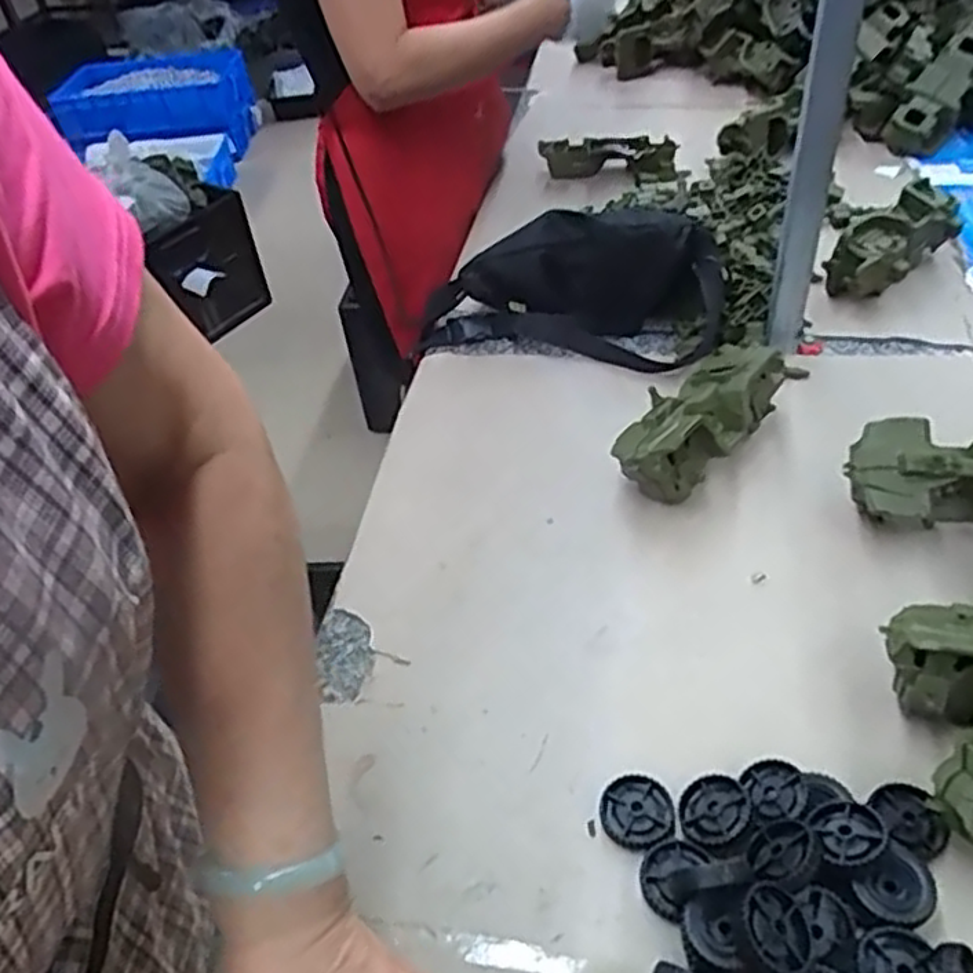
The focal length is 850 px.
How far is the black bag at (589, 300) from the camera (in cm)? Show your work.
Edges: (429, 302), (720, 330)
Actual span ≈ 30.5 cm
Apparent span = √((720 - 429)² + (330 - 302)²) = 292 px
Depth = focal length · actual span / apparent span = 850 · 30.5 / 292 = 88.8 cm
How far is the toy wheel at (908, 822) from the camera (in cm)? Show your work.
Edges: (886, 784), (939, 854)
Actual span ≈ 5.2 cm
Apparent span = √((939 - 886)² + (854 - 784)²) = 88 px
Depth = focal length · actual span / apparent span = 850 · 5.2 / 88 = 50.2 cm
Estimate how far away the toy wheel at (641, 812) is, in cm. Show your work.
Edges: (636, 774), (636, 851)
Actual span ≈ 4.8 cm
Apparent span = 851 - 774 = 77 px
Depth = focal length · actual span / apparent span = 850 · 4.8 / 77 = 53.0 cm
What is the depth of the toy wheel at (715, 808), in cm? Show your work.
Edges: (714, 774), (714, 852)
Actual span ≈ 4.7 cm
Apparent span = 852 - 774 = 78 px
Depth = focal length · actual span / apparent span = 850 · 4.7 / 78 = 51.2 cm
